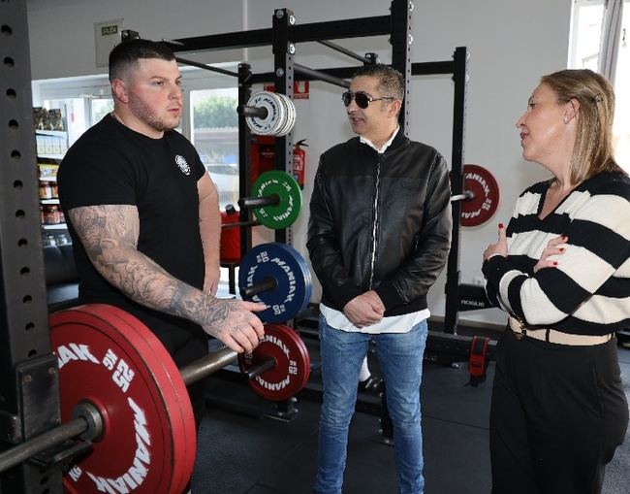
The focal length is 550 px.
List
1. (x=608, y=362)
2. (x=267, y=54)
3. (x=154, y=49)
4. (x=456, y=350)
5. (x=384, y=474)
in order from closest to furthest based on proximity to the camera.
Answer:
(x=608, y=362), (x=154, y=49), (x=384, y=474), (x=456, y=350), (x=267, y=54)

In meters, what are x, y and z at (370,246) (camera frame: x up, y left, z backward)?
(0.00, -0.17, -1.65)

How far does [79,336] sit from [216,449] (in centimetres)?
164

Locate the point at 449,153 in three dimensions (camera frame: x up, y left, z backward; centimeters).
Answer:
(68, -98, -403)

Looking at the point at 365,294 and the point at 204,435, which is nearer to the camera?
the point at 365,294

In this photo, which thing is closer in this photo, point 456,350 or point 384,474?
point 384,474

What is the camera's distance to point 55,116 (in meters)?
5.27

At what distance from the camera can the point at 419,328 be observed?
1.69 m

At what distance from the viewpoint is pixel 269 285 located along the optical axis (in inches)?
88.6

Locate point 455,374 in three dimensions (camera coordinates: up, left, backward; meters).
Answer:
(-0.72, -0.80, -3.15)

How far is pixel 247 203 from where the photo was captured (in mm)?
2271

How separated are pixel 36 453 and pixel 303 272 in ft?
5.11

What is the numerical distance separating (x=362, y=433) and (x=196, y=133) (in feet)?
11.5

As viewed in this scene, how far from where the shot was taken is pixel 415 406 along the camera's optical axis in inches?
66.6

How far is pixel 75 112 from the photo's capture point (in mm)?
5652

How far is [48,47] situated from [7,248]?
564 cm

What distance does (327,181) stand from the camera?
1.71 m

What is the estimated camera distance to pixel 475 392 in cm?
289

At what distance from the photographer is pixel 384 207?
1640mm

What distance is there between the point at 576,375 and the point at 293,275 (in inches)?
50.7

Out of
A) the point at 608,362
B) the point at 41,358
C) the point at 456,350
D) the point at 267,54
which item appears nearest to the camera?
the point at 41,358

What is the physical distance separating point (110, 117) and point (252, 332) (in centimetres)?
73
